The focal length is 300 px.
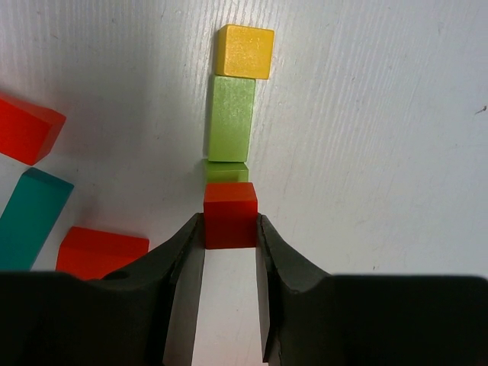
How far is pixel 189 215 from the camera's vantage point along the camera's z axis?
0.677 ft

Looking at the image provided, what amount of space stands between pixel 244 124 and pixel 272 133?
0.026 meters

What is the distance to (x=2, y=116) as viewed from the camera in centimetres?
14.0

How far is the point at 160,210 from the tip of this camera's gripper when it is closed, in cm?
7.1

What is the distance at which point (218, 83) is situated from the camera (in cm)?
16.5

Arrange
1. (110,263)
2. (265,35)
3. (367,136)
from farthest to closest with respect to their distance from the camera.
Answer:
(367,136) > (110,263) > (265,35)

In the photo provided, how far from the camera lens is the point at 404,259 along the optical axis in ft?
0.873

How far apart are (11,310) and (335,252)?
0.787 feet

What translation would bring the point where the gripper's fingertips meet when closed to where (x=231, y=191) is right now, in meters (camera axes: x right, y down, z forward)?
(0.000, -0.015, 0.006)

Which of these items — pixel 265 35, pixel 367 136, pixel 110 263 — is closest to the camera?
pixel 265 35

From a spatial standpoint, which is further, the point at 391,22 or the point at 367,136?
the point at 367,136

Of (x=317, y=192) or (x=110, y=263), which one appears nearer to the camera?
(x=110, y=263)

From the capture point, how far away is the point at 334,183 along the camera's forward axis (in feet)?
0.724

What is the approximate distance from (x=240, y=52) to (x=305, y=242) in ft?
0.489

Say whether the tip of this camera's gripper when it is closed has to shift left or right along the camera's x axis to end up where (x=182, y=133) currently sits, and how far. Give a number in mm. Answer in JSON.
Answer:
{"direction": "left", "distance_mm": 32}

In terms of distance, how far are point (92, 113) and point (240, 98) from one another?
0.085 meters

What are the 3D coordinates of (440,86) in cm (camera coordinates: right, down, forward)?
(13.9, -7.2, 20.9)

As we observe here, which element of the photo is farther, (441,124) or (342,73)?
(441,124)

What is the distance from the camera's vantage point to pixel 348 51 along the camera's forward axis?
0.612 ft

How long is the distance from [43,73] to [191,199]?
0.358 feet

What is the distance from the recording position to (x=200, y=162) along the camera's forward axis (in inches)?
7.62

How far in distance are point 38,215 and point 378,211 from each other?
0.781 ft

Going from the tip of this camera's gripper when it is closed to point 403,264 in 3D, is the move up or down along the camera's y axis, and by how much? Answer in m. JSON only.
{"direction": "down", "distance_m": 0.053}

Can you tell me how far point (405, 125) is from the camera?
21.5cm

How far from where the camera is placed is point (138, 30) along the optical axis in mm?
159

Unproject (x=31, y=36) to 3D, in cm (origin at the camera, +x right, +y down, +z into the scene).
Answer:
(-10.8, -7.7, 15.0)

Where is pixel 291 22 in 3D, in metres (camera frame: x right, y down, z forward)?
(0.028, -0.097, 0.173)
